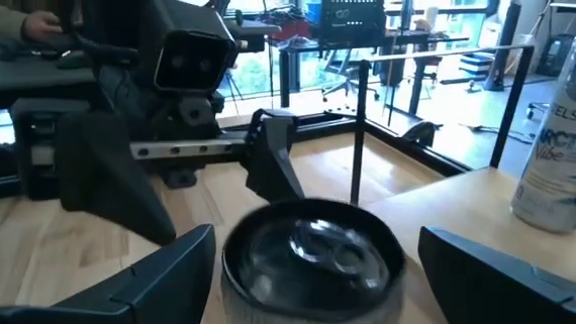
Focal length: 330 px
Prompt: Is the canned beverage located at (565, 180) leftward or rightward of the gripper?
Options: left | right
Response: right

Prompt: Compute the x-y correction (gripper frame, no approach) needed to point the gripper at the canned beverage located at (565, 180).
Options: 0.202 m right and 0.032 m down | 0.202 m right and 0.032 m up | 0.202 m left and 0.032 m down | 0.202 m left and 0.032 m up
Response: 0.202 m right and 0.032 m down

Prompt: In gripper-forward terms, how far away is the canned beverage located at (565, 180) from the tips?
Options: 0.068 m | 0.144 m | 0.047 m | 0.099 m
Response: 0.144 m

